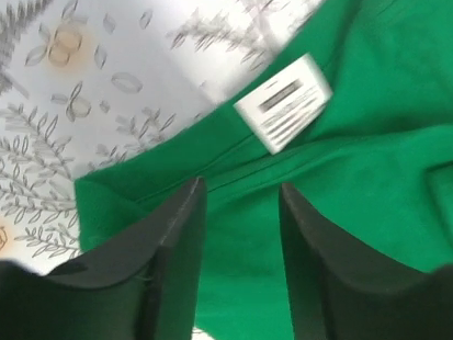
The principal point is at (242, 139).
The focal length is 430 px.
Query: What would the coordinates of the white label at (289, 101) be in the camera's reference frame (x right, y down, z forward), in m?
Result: (0.018, -0.015, 0.168)
